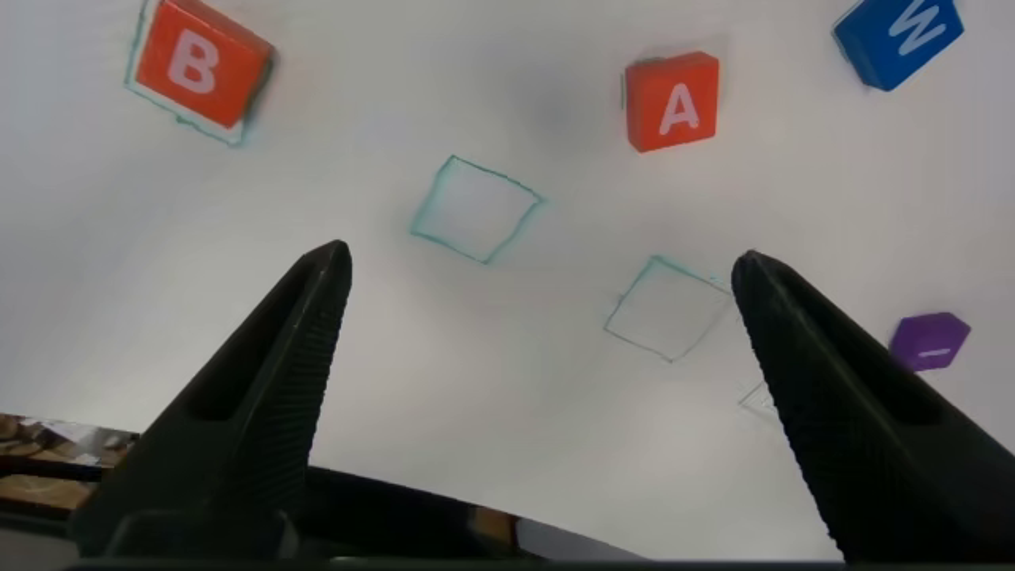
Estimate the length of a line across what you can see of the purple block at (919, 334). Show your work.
Real size ≈ 3.4 cm
Endpoints: (899, 323), (954, 355)
Size in pixels = sqrt((954 - 899)^2 + (355 - 323)^2) = 64 px
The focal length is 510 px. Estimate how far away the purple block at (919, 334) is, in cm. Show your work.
Distance = focal length * real size / size in pixels = 510 * 3.4 / 64 = 27.1 cm
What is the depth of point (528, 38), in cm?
18.2
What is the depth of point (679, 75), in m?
0.18
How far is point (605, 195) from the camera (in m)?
0.22
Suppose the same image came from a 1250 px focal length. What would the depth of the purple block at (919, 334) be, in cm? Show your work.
Distance = focal length * real size / size in pixels = 1250 * 3.4 / 64 = 66.4 cm
